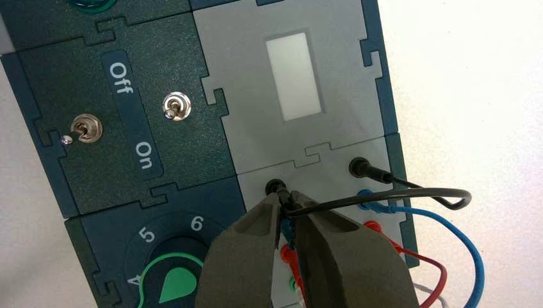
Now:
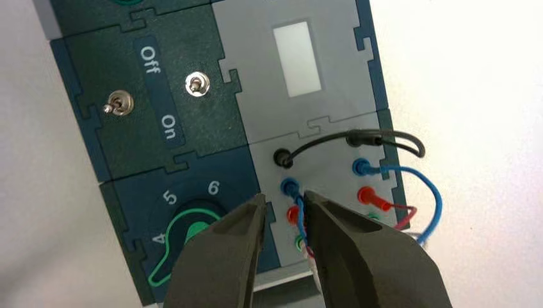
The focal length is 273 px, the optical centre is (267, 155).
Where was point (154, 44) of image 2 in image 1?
[125, 60]
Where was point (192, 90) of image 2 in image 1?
[170, 113]
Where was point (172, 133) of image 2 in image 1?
[148, 162]
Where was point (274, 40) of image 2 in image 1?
[267, 54]
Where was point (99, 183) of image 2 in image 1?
[64, 219]
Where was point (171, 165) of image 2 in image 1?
[148, 199]
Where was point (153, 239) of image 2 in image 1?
[129, 280]
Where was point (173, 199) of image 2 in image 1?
[150, 236]
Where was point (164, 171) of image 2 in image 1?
[140, 206]
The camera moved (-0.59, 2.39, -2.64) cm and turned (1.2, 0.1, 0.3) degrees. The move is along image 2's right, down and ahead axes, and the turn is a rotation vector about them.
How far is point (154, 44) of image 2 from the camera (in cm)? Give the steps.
Same point in image 1: (125, 60)
Lens distortion: small
Without the rotation = (125, 60) rotated by (-1.2, -0.1, -0.3) degrees = (125, 67)
Shift in x = 125 - 154 = -29 px
Pixels from centre = 125 - 267 = -142 px
Depth = (focal length × move right - pixels from centre × move ahead) / shift = (273 × (-0.59) - (-142) × (-2.64)) / (-29) = (-161.07 - 374.88) / (-29) = -535.95 / (-29) = 18.5 cm
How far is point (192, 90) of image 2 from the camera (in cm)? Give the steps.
Same point in image 1: (170, 113)
Lens distortion: small
Without the rotation = (170, 113) rotated by (-1.2, -0.1, -0.3) degrees = (170, 119)
Shift in y = 119 - 90 = 29 px
Pixels from centre = 119 - 155 = -36 px
Depth = (focal length × move down - pixels from centre × move ahead) / shift = (273 × 2.39 - (-36) × (-2.64)) / 29 = (652.47 - 95.04) / 29 = 557.43 / 29 = 19.2 cm
